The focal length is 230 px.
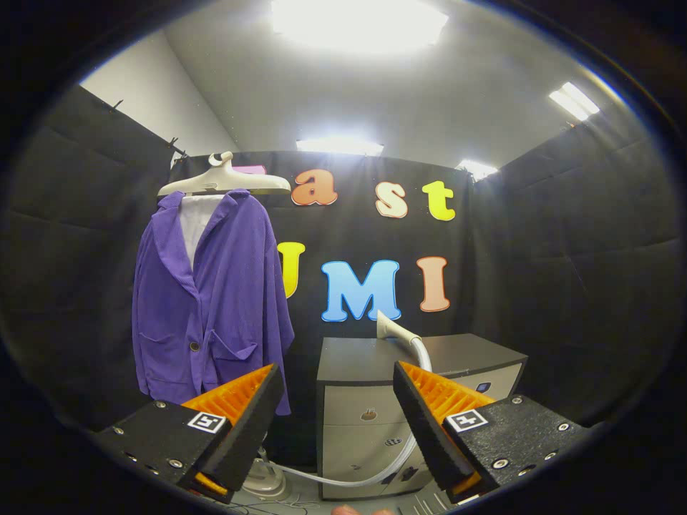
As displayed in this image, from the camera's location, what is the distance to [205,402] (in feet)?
0.25

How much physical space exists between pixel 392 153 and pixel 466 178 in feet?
7.71

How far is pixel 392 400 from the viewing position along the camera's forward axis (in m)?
0.38

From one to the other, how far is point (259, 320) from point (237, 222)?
23.6 cm

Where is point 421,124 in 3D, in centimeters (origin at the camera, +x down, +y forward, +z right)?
(-193.4, 237.9, 99.0)

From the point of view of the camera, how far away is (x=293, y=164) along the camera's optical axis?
3.704 feet

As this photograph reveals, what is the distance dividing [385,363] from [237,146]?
12.661 ft

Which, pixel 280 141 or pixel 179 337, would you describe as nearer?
pixel 179 337

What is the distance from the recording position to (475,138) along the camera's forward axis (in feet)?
7.91

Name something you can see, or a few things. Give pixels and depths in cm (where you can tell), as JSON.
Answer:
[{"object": "floor", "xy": [274, 506]}, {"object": "purple jacket", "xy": [208, 300], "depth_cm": 39.9}, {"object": "cabinet", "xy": [358, 357], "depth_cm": 51.6}]

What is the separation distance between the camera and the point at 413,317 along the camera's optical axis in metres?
1.03

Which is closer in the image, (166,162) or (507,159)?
(166,162)

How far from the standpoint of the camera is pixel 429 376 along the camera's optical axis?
0.11 metres

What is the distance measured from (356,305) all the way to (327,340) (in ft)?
1.23

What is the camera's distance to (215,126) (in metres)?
2.17

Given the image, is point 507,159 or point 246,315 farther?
point 507,159

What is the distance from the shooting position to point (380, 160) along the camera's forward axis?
3.986ft

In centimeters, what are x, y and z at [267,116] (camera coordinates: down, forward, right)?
(-207.8, 236.9, -95.1)
